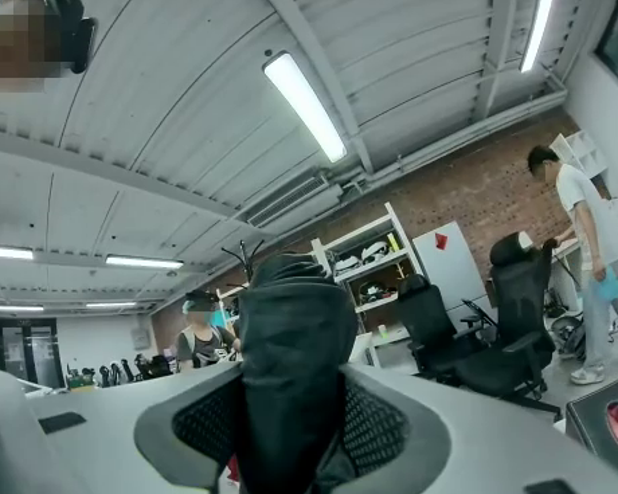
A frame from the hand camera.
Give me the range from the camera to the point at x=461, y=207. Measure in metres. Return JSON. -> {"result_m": 2.530}
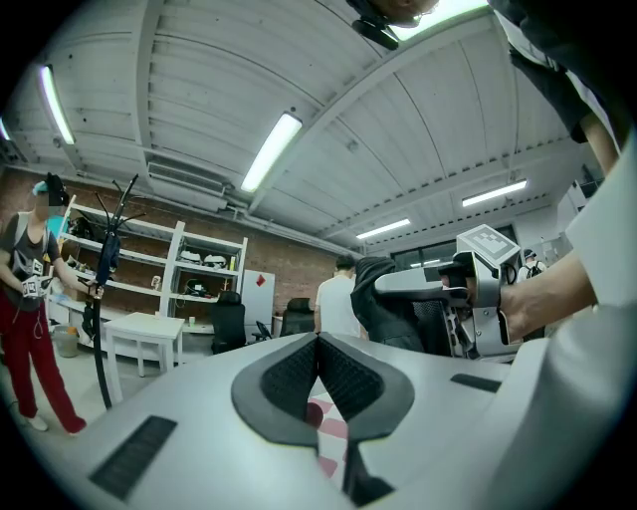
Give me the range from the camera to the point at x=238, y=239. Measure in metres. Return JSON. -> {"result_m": 2.841}
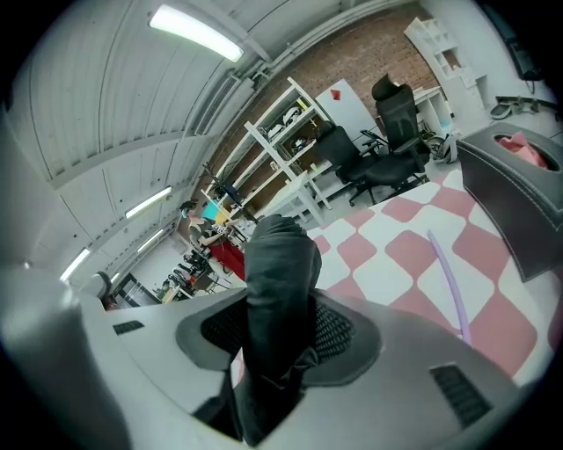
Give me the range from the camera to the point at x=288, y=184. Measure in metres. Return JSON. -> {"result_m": 2.132}
